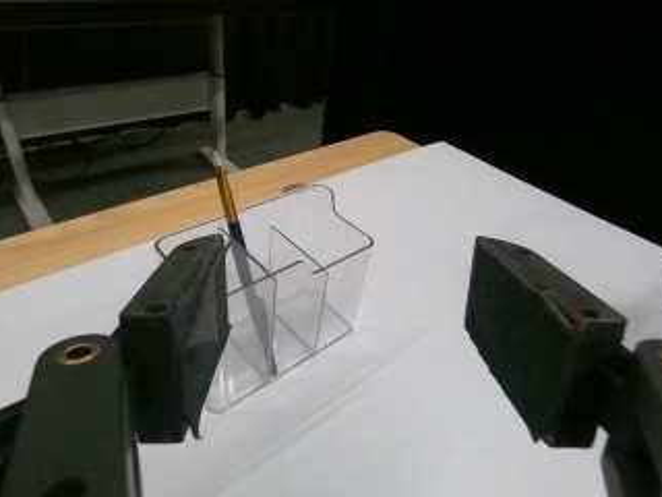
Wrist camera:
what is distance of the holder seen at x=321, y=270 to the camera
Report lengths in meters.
That's 0.271 m.
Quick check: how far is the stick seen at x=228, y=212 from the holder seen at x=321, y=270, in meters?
Around 0.067 m, point to point.
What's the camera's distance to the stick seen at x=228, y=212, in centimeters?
27.1 cm or so.
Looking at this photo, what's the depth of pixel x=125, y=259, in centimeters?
It's about 37.9 cm away.
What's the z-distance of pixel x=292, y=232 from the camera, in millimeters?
321 mm or so.
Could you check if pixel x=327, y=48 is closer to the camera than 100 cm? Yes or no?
no
